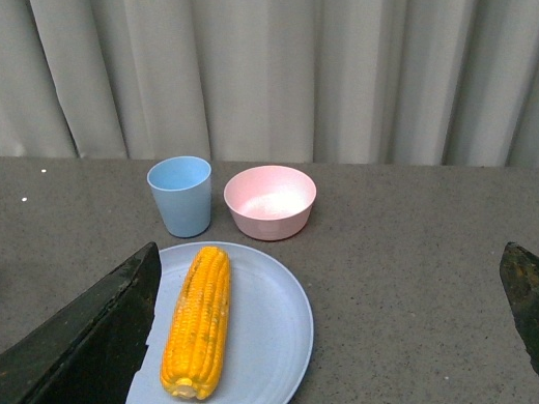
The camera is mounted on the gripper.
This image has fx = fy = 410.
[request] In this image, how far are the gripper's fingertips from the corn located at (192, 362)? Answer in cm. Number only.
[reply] 27.4
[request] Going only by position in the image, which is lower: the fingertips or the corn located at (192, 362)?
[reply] the corn located at (192, 362)
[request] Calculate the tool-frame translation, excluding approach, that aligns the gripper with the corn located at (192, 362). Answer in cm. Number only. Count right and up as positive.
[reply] [-8.4, -23.0]
